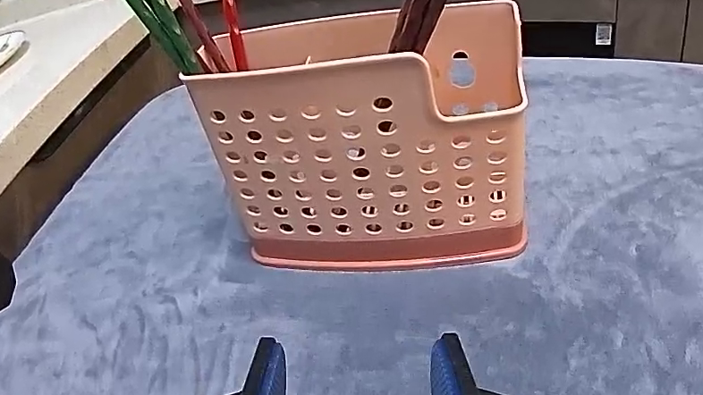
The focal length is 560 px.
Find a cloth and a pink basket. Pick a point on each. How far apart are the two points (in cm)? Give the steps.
Cloth: pixel (694, 313), depth ≈ 28.1 cm
Pink basket: pixel (356, 155), depth ≈ 30.4 cm
Gap across the image ≈ 21.9 cm
Depth gap = 30.4 - 28.1 = 2.3 cm
Total distance = sqrt(gap across the image^2 + depth gap^2) = sqrt(21.9^2 + 2.3^2) = 22.0 cm
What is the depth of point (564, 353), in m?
0.282
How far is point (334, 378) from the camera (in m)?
0.299
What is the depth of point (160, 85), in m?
0.778
